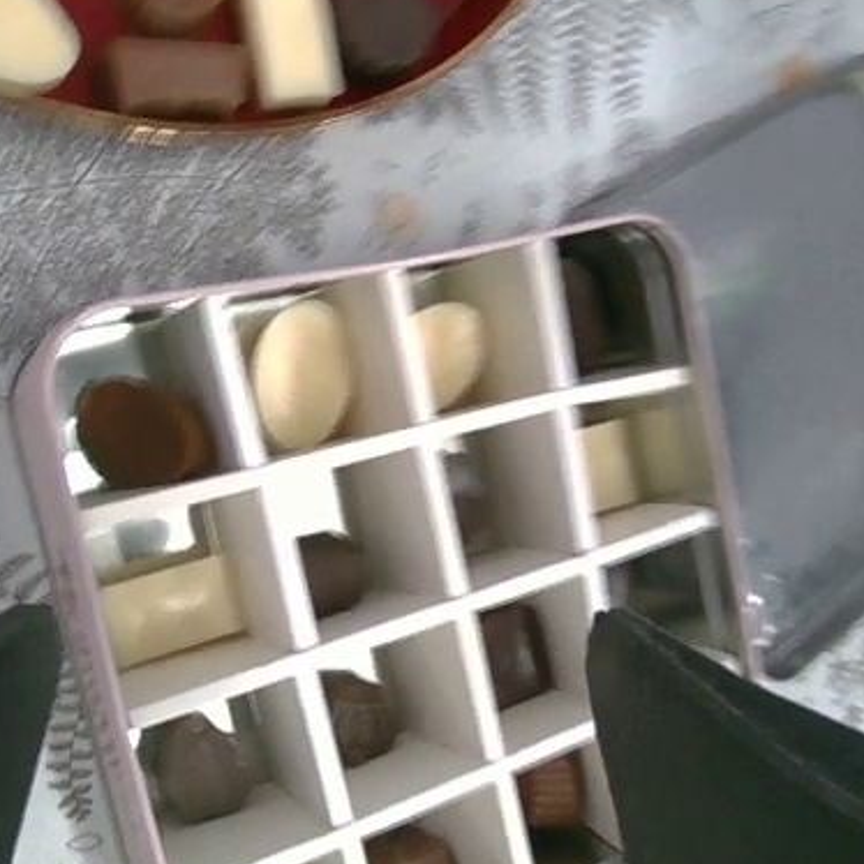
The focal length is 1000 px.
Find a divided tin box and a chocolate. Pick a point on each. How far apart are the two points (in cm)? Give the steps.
Divided tin box: pixel (423, 502), depth: about 25.5 cm
Chocolate: pixel (172, 79), depth: about 24.9 cm
Offset across the image: about 12.4 cm
Depth offset = 25.5 - 24.9 = 0.6 cm
Straight-line distance = sqrt(offset across the image^2 + depth offset^2) = sqrt(12.4^2 + 0.6^2) = 12.4 cm
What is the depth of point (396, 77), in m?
0.280
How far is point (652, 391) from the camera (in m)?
0.287
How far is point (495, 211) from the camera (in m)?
0.316
